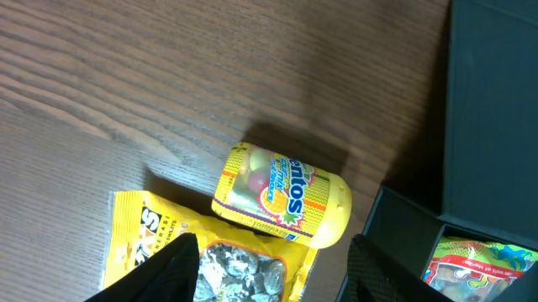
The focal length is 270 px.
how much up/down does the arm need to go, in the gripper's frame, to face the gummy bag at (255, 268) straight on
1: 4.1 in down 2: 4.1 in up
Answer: 1
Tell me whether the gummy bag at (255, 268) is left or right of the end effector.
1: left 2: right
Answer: 1
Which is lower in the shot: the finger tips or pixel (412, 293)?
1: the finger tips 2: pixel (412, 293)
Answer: 2
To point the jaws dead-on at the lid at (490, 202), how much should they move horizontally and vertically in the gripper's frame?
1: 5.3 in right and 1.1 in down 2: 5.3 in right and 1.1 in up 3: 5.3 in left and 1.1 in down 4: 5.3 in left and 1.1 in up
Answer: 1
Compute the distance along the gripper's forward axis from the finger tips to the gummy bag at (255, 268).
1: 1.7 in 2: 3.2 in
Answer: 2
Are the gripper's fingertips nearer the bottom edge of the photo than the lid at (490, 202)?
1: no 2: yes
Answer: 2
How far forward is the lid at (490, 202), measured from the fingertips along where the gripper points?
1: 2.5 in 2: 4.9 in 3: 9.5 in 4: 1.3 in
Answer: 1
